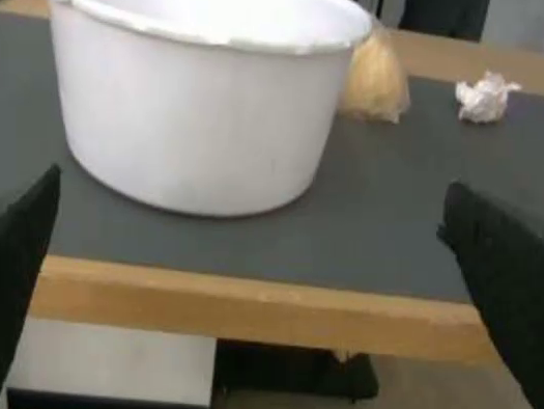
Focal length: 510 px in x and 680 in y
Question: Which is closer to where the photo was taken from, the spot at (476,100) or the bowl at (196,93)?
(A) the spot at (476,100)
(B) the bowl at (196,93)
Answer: B

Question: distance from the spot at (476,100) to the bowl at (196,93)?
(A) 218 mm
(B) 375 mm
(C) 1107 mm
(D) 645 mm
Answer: B

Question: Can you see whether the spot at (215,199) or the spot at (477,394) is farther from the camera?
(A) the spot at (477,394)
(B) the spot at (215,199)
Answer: A

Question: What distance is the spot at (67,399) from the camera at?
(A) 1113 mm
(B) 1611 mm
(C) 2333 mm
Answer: A

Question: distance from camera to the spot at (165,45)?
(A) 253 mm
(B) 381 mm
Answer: A

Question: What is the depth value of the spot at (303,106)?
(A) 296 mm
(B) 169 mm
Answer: A

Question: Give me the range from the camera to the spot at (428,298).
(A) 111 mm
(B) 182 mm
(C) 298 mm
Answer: C

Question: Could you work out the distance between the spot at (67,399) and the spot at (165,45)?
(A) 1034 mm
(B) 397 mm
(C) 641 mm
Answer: A

